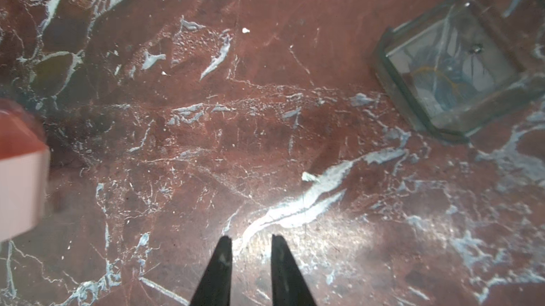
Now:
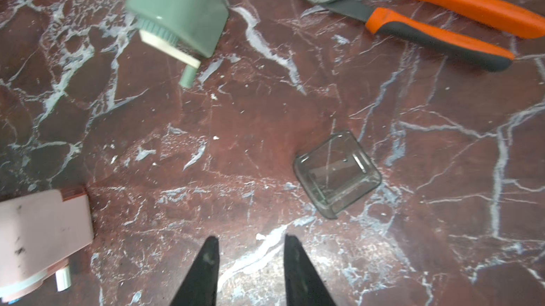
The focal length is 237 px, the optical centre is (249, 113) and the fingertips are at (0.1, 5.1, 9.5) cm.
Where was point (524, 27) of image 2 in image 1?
out of view
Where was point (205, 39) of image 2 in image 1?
out of view
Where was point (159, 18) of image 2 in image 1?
out of view
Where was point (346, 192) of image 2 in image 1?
[471, 108]
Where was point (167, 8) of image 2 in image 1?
out of view
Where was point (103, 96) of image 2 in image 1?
out of view
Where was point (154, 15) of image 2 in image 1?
out of view
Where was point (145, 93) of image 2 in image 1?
out of view
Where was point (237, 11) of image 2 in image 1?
out of view
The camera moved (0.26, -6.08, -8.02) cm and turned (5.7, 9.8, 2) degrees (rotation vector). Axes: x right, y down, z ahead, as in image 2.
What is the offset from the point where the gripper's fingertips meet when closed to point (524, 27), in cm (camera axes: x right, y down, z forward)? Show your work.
In image 1: out of view, so can't triangulate
Depth ≈ 18.5 cm
Right of the camera ≈ 21.6 cm
Down from the camera ≈ -6.3 cm
From the fingertips = (right, down, depth) − fingertips = (21.6, -6.3, 18.5) − (0.1, 5.1, 9.5) = (21.5, -11.4, 9.0) cm
Would closing now pinch that exact spot? no
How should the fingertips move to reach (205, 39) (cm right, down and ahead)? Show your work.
In image 1: out of view, so can't triangulate
Depth ≈ 21.9 cm
Right of the camera ≈ -4.1 cm
Down from the camera ≈ -6.4 cm
From the fingertips = (right, down, depth) − fingertips = (-4.1, -6.4, 21.9) − (0.1, 5.1, 9.5) = (-4.2, -11.5, 12.4) cm
Would closing now pinch that exact spot? no
